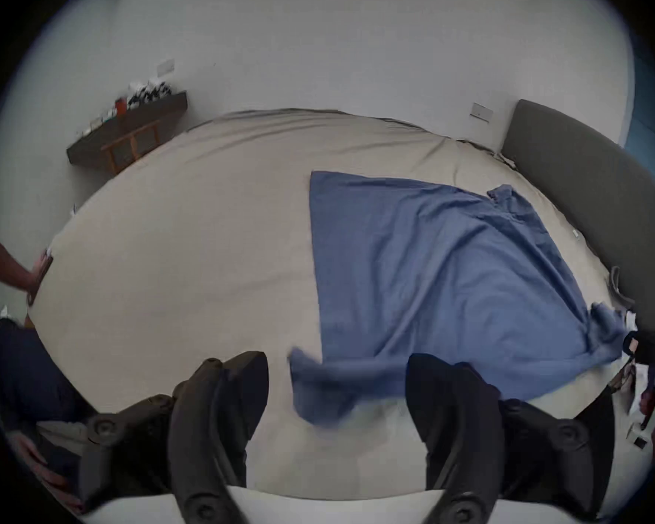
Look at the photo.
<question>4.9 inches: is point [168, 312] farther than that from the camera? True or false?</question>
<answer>true</answer>
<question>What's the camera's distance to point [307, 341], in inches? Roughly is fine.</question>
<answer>around 7 inches</answer>
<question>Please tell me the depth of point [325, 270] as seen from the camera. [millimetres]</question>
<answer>around 249 millimetres</answer>
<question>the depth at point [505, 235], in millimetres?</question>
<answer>around 340 millimetres</answer>
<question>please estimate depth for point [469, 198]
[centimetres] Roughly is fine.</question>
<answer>around 40 centimetres</answer>
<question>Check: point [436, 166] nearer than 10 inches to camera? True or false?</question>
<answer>false</answer>
